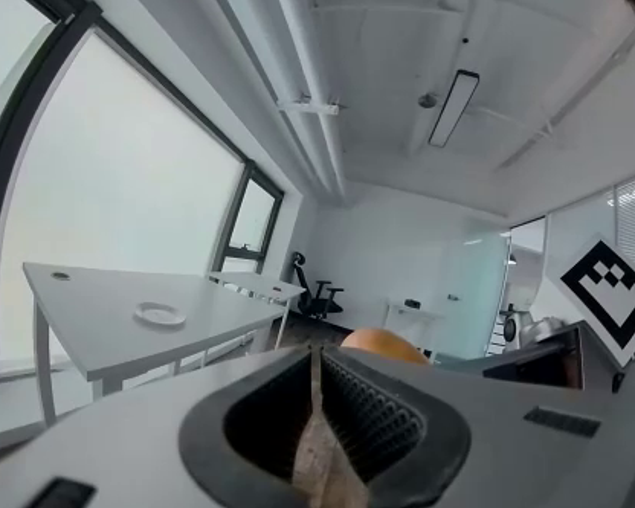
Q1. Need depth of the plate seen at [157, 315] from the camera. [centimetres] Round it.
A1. It's roughly 58 cm from the lens.

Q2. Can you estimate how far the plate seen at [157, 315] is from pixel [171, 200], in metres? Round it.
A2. About 1.02 m apart.

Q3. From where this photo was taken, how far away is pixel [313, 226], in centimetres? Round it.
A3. Roughly 341 cm from the viewpoint.

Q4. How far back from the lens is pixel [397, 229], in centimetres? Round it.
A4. Close to 322 cm.

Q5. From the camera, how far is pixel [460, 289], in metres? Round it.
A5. About 3.01 m.

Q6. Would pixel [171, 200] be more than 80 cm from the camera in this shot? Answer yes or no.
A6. yes

